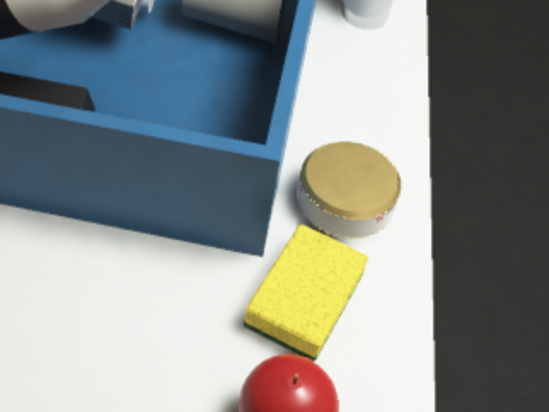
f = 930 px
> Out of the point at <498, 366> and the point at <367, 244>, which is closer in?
the point at <367, 244>
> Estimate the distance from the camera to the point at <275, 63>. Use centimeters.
about 90.5 centimeters
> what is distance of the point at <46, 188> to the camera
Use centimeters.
about 73.9 centimeters
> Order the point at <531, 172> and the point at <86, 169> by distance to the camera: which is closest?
the point at <86, 169>
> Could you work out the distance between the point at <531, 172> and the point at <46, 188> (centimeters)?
about 143.6 centimeters
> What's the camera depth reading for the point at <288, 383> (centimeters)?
about 62.4 centimeters
